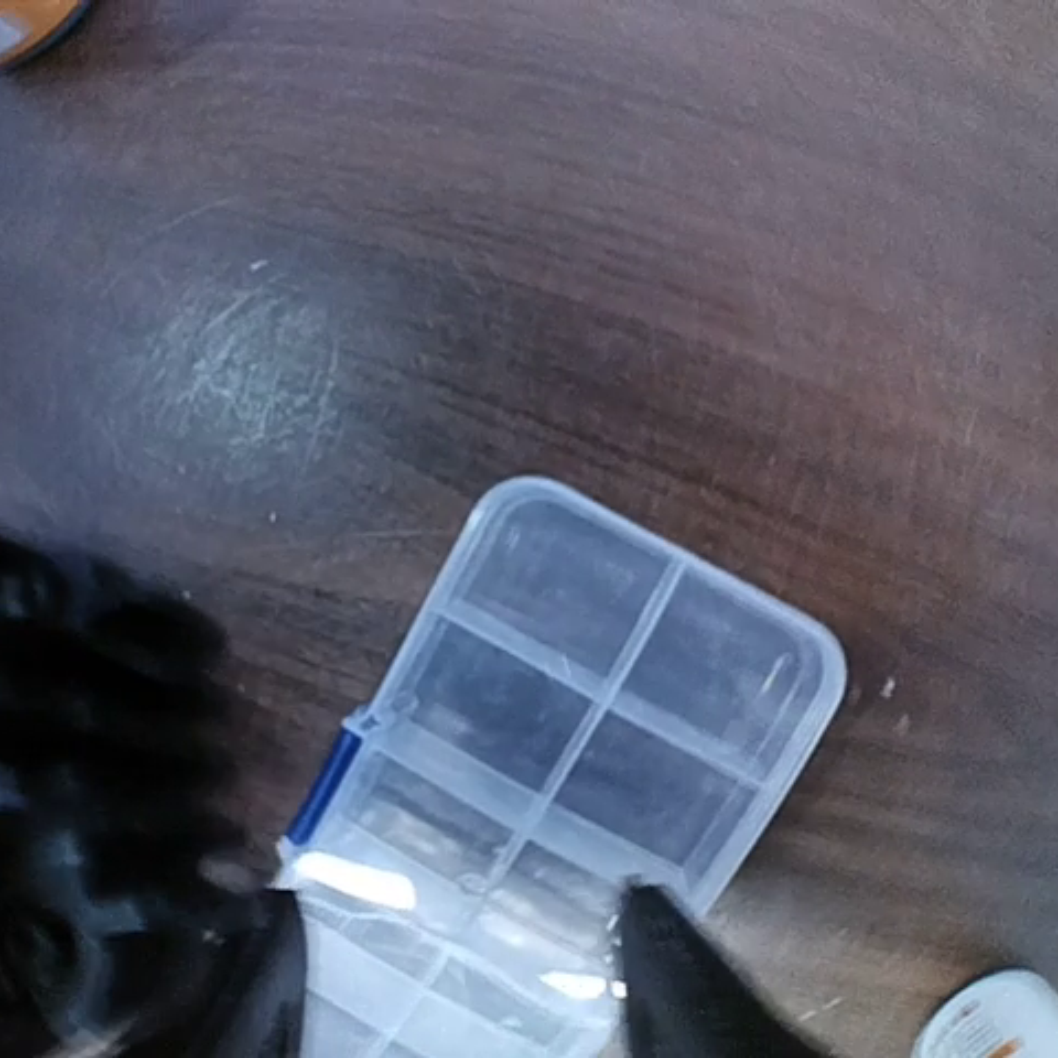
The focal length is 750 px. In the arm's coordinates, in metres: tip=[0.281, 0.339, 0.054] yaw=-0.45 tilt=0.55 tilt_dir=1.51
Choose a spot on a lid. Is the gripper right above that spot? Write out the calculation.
Lid: at (598, 715)
Spot straight below the gripper: (510, 833)
Gap right in the picture ≈ 0.016 m
Gap up in the picture ≈ 0.023 m
Picture right, in the arm's axes = (cos(yaw), sin(yaw)) = (cos(-0.45), sin(-0.45)) = (0.900, -0.435)
Picture up, in the arm's axes = (-sin(yaw), cos(yaw)) = (0.435, 0.900)
Move = gap right × picture right + gap up × picture up = 0.016 × (0.900, -0.435) + 0.023 × (0.435, 0.900) = (0.024, 0.014) m
Target = tip + move = (0.281, 0.339) + (0.024, 0.014) = (0.305, 0.353) m
Length of the move = √(0.024² + 0.014²) = 0.028 m
Lined up (within 0.02 m)? 0.028 ≥ 0.02, so no
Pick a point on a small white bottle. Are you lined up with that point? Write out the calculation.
Small white bottle: at (1008, 1015)
Spot straight below the gripper: (510, 833)
Gap right in the picture ≈ 0.100 m
Gap up in the picture ≈ -0.041 m
Picture right, in the arm's axes = (cos(yaw), sin(yaw)) = (cos(-0.45), sin(-0.45)) = (0.900, -0.435)
Picture up, in the arm's axes = (-sin(yaw), cos(yaw)) = (0.435, 0.900)
Move = gap right × picture right + gap up × picture up = 0.100 × (0.900, -0.435) + (-0.041) × (0.435, 0.900) = (0.072, -0.080) m
Target = tip + move = (0.281, 0.339) + (0.072, -0.080) = (0.353, 0.259) m
Length of the move = √(0.072² + (-0.080)²) = 0.108 m
Lined up (within 0.02 m)? 0.108 ≥ 0.02, so no
